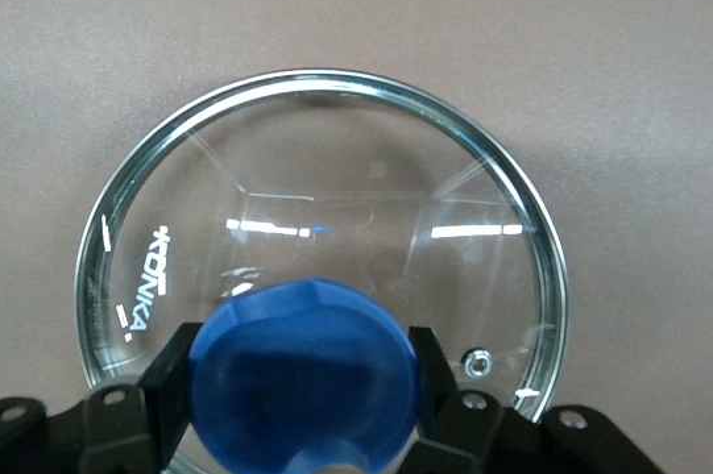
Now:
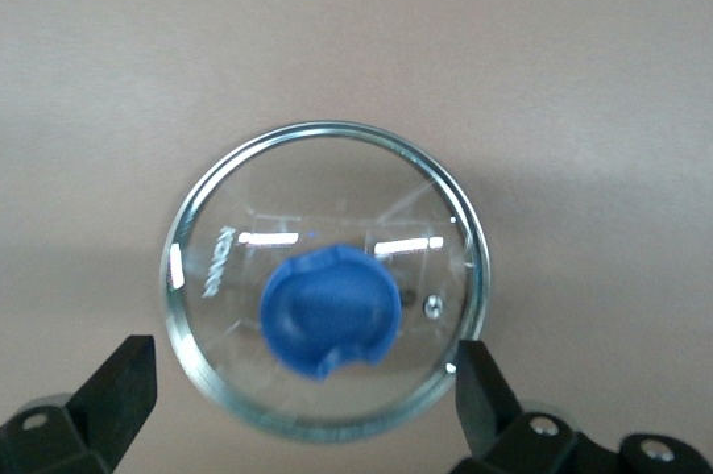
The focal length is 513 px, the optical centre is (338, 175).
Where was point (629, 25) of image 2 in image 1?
out of view
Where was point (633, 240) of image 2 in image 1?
out of view
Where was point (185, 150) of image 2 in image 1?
[146, 113]
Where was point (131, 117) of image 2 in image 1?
[74, 68]
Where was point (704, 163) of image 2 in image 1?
out of view
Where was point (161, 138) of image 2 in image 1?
[115, 97]
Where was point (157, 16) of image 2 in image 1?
out of view
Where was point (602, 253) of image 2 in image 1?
[676, 251]
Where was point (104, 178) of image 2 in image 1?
[40, 148]
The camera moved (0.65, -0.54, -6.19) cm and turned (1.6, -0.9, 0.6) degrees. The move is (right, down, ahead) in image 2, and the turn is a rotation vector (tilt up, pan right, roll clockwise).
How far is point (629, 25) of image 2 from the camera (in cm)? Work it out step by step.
Same point in image 1: out of view, so can't triangulate
Estimated depth ≈ 27.9 cm
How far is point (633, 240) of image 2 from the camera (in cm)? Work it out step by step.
Same point in image 1: out of view, so can't triangulate
Estimated depth ≈ 28.6 cm
